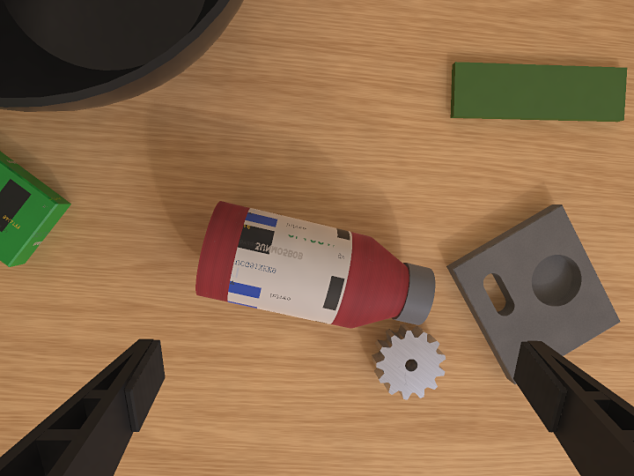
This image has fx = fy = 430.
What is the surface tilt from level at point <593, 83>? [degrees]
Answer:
0
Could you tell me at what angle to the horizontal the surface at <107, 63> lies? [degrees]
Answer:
0
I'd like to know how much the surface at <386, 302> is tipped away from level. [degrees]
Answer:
30
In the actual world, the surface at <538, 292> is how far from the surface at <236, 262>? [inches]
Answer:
7.0
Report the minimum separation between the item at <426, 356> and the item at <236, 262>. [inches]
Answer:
0.4
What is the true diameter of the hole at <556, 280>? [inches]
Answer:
1.2
